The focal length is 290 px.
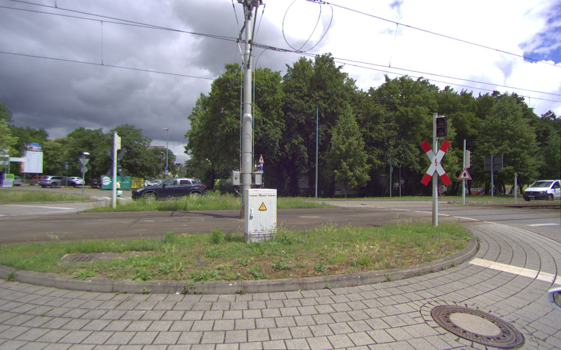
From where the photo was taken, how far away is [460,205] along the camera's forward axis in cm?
1675

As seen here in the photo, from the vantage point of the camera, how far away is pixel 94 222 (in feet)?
27.2

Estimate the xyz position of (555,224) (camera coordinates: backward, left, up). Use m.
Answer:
(-9.54, -9.05, -1.51)

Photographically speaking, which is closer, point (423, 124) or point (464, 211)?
point (464, 211)

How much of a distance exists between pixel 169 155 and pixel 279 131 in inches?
2050

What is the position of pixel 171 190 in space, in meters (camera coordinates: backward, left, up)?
(-17.86, 6.89, -0.81)

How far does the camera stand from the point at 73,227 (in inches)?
304

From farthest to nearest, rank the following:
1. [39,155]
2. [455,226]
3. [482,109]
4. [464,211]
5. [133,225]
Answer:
[39,155], [482,109], [464,211], [133,225], [455,226]

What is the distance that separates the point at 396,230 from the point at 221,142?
2365 centimetres

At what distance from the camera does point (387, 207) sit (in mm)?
14807

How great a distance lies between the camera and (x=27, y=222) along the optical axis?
8.38 metres

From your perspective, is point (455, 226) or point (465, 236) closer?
point (465, 236)

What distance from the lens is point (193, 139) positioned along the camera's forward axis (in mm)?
33307

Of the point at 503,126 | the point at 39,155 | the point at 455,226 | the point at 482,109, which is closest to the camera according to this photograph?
the point at 455,226

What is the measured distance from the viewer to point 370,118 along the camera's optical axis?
3077 centimetres

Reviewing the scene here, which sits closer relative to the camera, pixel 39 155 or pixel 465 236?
pixel 465 236

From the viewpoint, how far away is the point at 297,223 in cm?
888

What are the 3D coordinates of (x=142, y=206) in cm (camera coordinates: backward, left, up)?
(-1258, 615, -122)

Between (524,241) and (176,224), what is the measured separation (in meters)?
8.92

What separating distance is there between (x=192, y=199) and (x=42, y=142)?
55.5 meters

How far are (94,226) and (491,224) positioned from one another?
38.9 ft

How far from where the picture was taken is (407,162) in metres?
37.0

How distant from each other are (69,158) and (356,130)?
129 ft
